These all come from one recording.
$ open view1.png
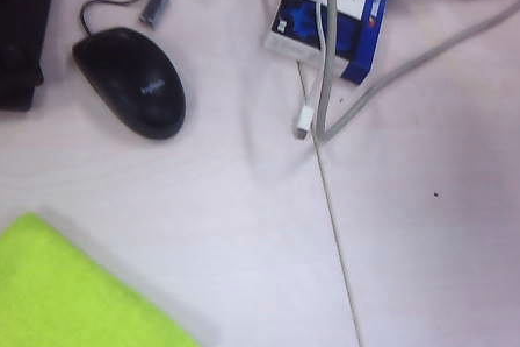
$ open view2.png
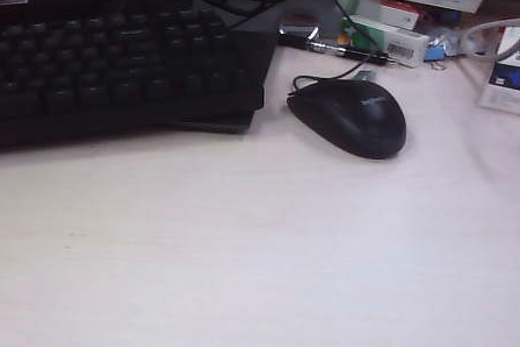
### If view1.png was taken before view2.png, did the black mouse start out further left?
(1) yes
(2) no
1

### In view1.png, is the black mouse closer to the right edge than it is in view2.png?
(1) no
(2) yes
1

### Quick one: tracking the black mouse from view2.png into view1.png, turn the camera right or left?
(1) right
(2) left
2

